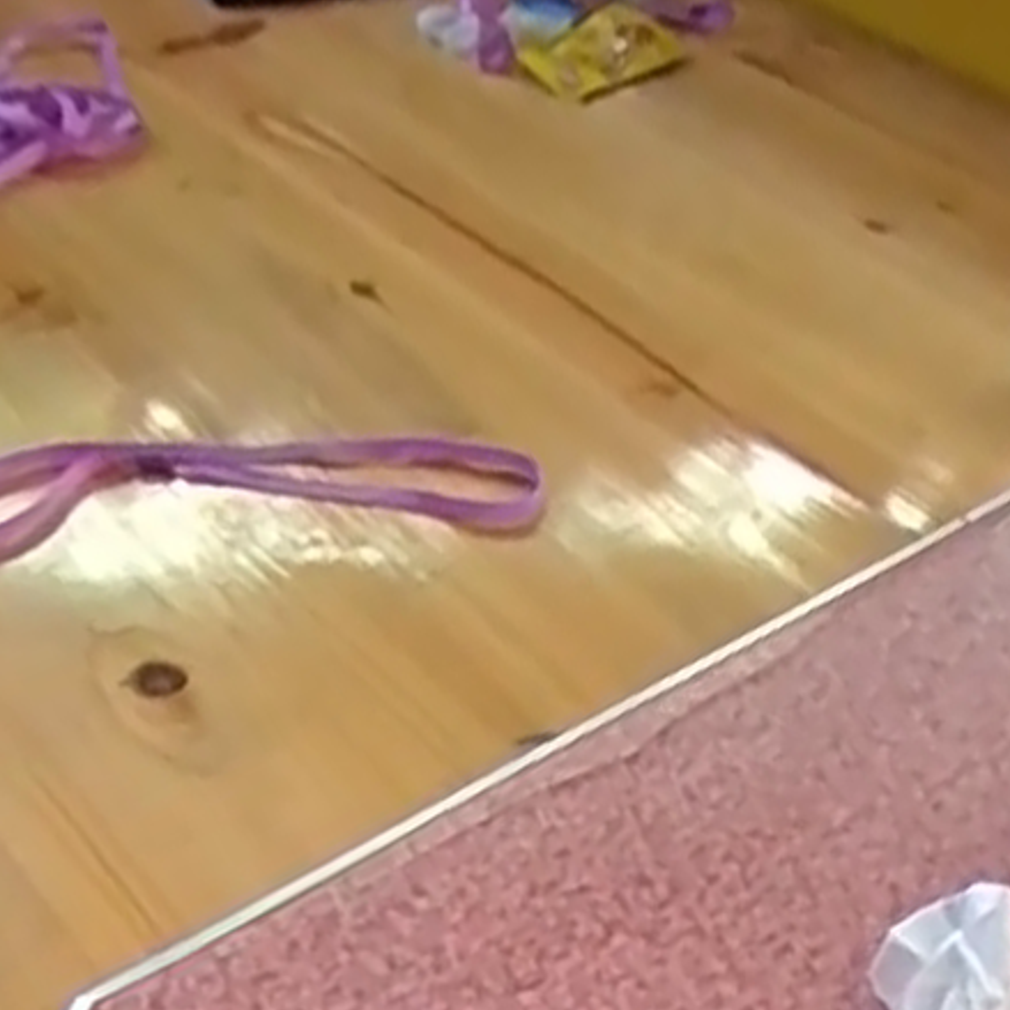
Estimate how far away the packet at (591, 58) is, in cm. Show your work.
Edges: (532, 79), (664, 26)
Real span ≈ 9.2 cm
Span in the image = √((664 − 532)² + (79 − 26)²) = 142 px
Focal length ≈ 1610 px
Distance = focal length × real span / span in the image = 1610 × 9.2 / 142 = 104.3 cm
